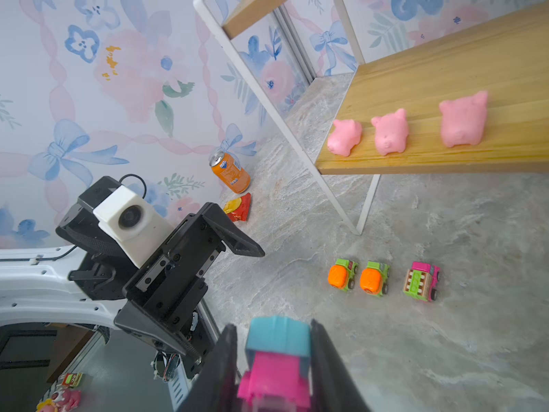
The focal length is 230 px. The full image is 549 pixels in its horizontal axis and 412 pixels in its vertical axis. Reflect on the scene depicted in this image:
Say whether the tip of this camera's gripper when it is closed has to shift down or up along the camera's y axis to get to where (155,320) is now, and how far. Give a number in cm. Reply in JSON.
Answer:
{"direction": "down", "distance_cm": 4.1}

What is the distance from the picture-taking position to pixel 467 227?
31.1 centimetres

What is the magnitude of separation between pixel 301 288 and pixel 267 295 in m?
0.07

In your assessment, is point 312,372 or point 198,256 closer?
point 312,372

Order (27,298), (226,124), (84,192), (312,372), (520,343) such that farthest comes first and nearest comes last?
(226,124)
(27,298)
(520,343)
(84,192)
(312,372)

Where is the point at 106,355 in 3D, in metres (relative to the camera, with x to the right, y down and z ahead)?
(-0.458, 0.383, 0.623)

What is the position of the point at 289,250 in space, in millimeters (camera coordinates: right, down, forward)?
(30, 84, 464)

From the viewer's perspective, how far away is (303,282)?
408mm

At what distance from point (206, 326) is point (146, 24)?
0.67m

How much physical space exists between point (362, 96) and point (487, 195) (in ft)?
0.70

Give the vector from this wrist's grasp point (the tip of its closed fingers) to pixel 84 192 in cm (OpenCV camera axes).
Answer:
(-15.4, -6.1, 9.3)

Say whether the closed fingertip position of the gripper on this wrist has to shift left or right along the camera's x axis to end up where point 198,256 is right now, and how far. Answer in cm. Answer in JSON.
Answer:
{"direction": "left", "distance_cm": 8.5}

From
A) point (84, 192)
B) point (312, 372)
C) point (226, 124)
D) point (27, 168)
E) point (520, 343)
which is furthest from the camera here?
point (226, 124)

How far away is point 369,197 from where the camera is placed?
422 mm

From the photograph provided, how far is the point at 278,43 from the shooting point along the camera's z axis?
76.0 cm

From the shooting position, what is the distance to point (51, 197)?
546mm

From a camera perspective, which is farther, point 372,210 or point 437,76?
point 372,210

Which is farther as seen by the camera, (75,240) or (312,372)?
(75,240)

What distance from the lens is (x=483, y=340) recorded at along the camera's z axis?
0.25 meters

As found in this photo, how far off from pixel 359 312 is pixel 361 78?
0.32 meters

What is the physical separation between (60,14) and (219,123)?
1.274 ft

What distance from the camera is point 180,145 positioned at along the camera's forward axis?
676 mm

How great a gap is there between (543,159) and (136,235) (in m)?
0.32

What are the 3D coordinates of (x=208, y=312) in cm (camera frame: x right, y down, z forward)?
(-14.3, 21.6, 49.8)

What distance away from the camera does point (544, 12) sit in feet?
0.73

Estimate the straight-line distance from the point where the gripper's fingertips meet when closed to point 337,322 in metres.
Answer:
0.29

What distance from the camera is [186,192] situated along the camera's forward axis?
2.390ft
